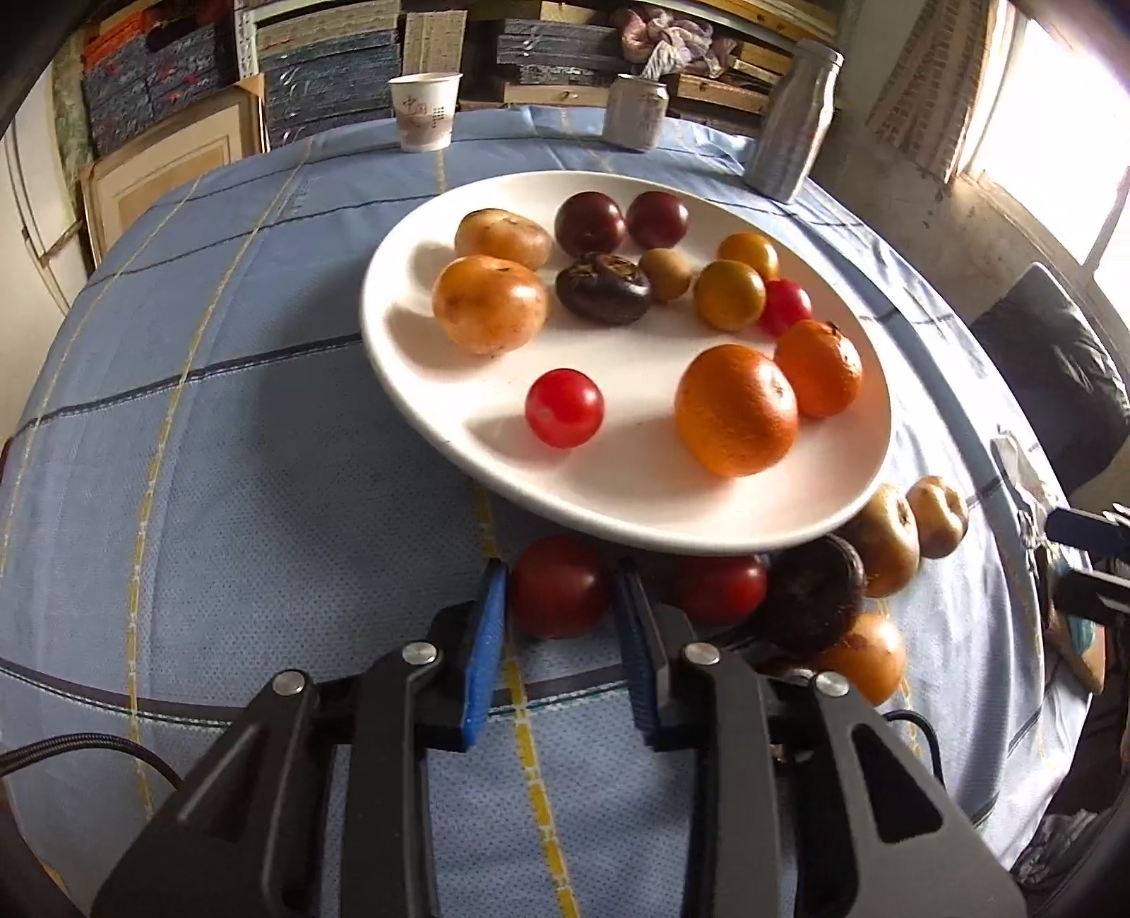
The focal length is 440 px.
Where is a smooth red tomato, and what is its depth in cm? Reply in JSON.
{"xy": [563, 403], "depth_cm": 13.8}
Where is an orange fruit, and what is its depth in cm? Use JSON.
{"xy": [735, 406], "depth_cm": 12.9}
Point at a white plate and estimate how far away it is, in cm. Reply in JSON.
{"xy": [629, 486], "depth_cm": 14.8}
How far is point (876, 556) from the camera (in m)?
0.123
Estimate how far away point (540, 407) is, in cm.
13.9
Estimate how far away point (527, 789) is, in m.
0.104
